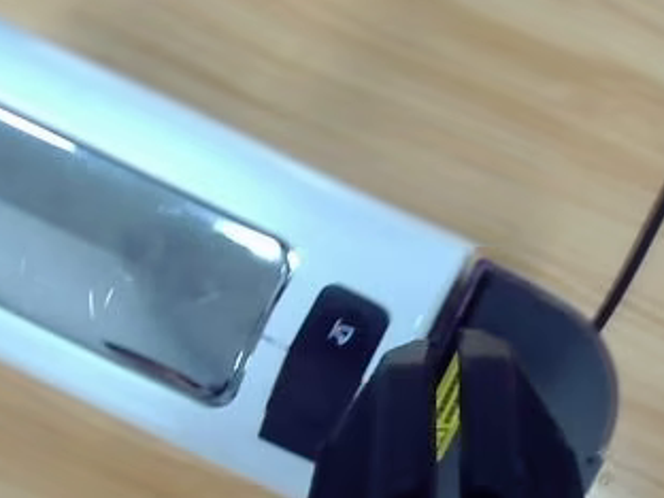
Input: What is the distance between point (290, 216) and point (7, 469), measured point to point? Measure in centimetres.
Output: 33.7 centimetres
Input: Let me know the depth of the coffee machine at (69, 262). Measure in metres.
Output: 0.188 metres
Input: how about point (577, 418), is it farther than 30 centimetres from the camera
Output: Nope
